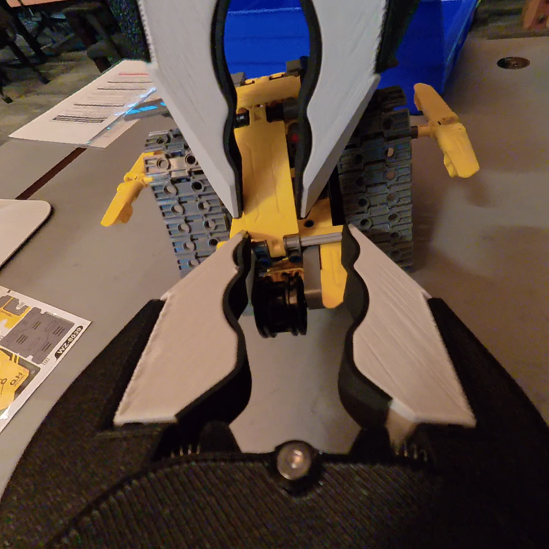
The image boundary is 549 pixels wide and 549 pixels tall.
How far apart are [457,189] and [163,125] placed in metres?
0.390

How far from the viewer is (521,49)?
35.8 cm

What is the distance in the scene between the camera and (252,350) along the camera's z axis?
0.205 m

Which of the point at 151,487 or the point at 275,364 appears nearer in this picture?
the point at 151,487

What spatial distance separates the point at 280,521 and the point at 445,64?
364 millimetres

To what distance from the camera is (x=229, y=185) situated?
0.399 feet

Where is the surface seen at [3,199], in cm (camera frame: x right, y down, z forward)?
(-32.7, -9.3, 39.8)

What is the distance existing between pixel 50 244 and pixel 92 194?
0.076 m

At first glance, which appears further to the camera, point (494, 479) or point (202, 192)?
point (202, 192)

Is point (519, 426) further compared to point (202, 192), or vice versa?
point (202, 192)

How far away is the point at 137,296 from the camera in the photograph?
0.256 meters

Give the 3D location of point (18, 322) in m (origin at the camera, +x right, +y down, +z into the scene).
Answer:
(-0.208, 0.039, 0.268)

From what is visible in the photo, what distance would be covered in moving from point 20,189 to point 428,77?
1.605 ft

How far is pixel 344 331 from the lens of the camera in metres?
0.198

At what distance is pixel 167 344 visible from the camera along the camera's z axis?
0.082 metres

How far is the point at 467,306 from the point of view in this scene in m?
0.187

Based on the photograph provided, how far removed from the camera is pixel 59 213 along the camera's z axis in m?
0.354
